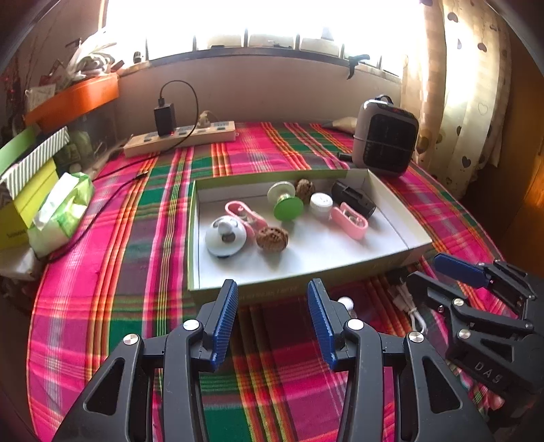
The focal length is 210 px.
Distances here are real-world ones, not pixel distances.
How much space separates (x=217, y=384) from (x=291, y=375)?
54 millimetres

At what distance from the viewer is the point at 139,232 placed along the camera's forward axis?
21.3cm

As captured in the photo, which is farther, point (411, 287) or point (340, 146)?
point (340, 146)

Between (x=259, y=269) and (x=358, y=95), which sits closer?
(x=259, y=269)

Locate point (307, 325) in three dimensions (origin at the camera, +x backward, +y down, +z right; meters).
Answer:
(-0.156, 0.076, 0.029)

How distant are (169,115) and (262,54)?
0.299 meters

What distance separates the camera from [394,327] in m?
0.151

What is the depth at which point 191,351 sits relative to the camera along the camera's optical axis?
66 mm

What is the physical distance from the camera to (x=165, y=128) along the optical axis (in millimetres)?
366

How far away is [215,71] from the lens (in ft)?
1.375

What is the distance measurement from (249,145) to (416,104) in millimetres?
484

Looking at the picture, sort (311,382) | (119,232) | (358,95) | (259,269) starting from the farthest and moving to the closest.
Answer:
(358,95) > (119,232) > (259,269) > (311,382)

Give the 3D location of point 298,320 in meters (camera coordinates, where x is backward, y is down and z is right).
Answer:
(-0.159, 0.072, 0.022)

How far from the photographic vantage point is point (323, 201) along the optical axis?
0.237 meters

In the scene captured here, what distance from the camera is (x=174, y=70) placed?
0.389 meters

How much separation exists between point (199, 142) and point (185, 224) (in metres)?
0.243

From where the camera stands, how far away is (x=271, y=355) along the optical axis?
0.137 metres
